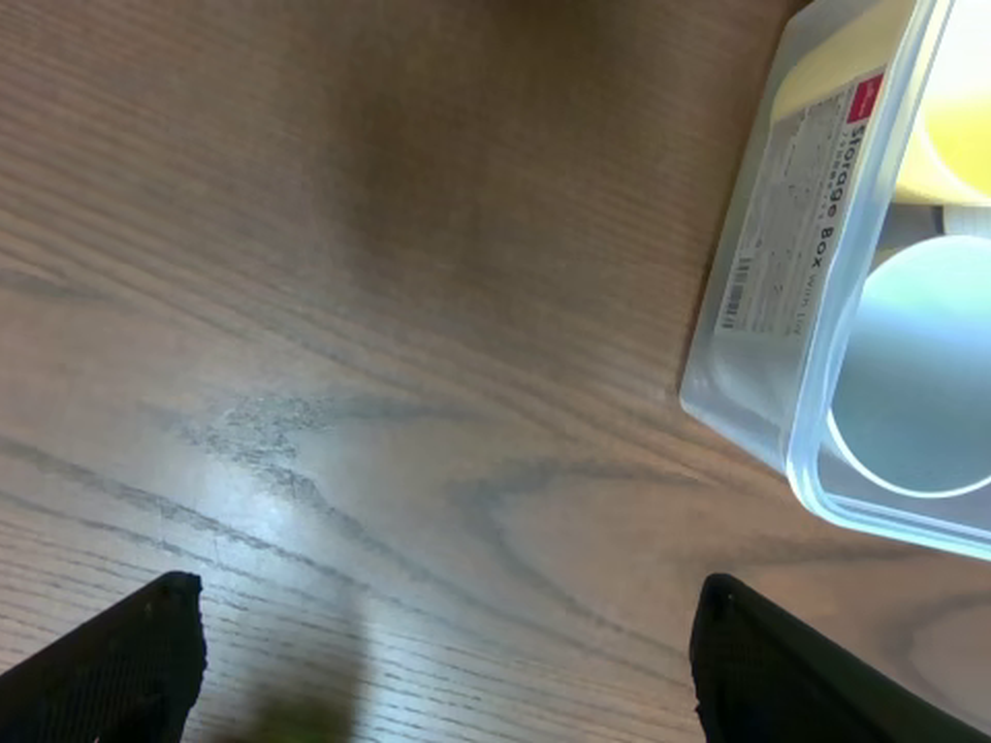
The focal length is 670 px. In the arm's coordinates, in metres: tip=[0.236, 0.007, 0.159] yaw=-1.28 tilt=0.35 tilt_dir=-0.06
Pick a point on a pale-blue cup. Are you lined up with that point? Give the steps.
Pale-blue cup: pixel (948, 360)
Where the gripper would land: (381, 404)
Gap right in the image ≈ 0.186 m
Gap up in the image ≈ 0.024 m
Image right, in the arm's axes = (cos(yaw), sin(yaw)) = (cos(-1.28), sin(-1.28)) = (0.287, -0.958)
Image up, in the arm's axes = (-sin(yaw), cos(yaw)) = (0.958, 0.287)
Move = gap right × image right + gap up × image up = 0.186 × (0.287, -0.958) + 0.024 × (0.958, 0.287) = (0.076, -0.171) m
Goal = tip + move = (0.236, 0.007) + (0.076, -0.171) = (0.312, -0.164) m
Length of the move = √(0.076² + (-0.171)²) = 0.187 m
Lined up (within 0.02 m)? 0.187 ≥ 0.02, so no
